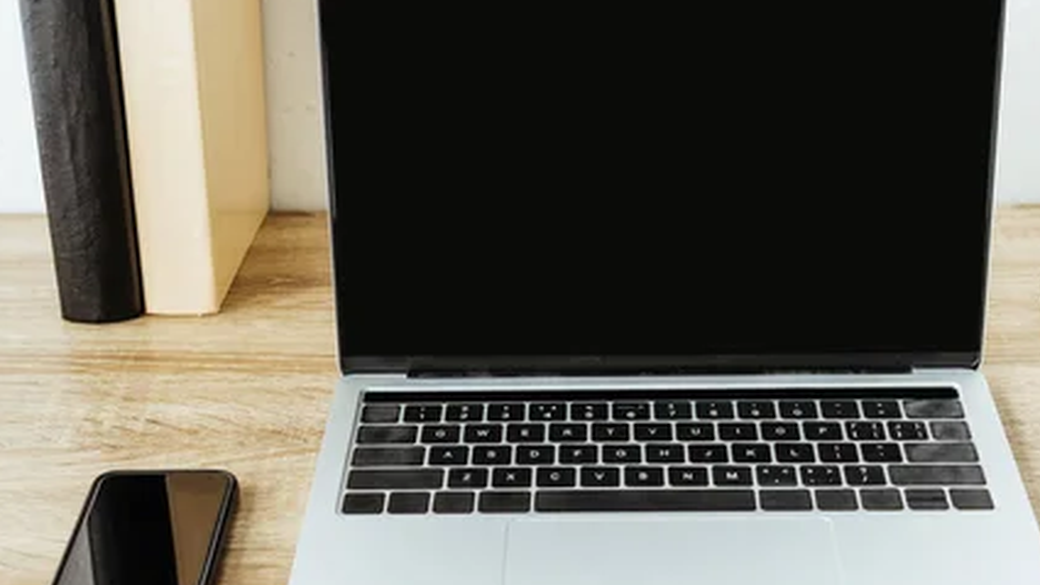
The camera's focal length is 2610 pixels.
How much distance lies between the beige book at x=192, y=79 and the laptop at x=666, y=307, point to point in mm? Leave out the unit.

243

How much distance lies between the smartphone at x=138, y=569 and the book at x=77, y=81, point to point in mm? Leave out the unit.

248

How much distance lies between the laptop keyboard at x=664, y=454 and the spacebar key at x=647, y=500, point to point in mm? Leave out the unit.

34

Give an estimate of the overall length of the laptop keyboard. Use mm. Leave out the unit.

266

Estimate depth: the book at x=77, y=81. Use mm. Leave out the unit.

1185

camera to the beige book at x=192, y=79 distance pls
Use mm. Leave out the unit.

1199

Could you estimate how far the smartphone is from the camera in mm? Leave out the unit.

1056

